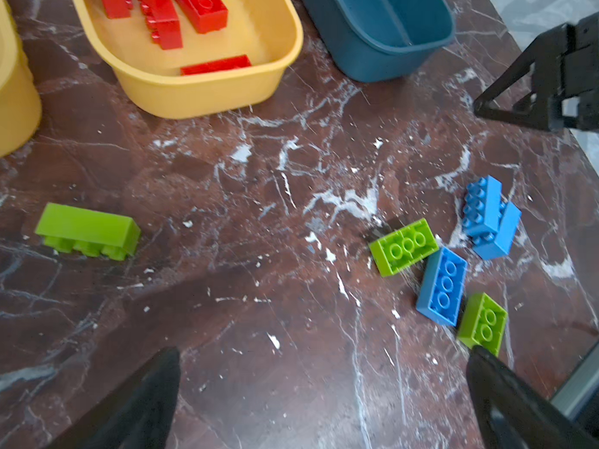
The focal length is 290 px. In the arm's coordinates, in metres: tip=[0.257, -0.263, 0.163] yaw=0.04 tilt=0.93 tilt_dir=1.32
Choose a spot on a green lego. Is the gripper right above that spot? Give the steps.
Green lego: at (87, 231)
Where the gripper would land: (251, 348)
Gap right in the image ≈ -0.114 m
Gap up in the image ≈ 0.067 m
Image right, in the arm's axes = (cos(yaw), sin(yaw)) = (cos(0.04), sin(0.04)) = (0.999, 0.040)
Image up, in the arm's axes = (-sin(yaw), cos(yaw)) = (-0.040, 0.999)
Move = gap right * image right + gap up * image up = -0.114 * (0.999, 0.040) + 0.067 * (-0.040, 0.999) = (-0.117, 0.062) m
New position = tip + move = (0.257, -0.263) + (-0.117, 0.062) = (0.140, -0.201) m
Length of the move = sqrt((-0.117)^2 + 0.062^2) = 0.132 m
Lined up (within 0.02 m)? 0.132 >= 0.02, so no
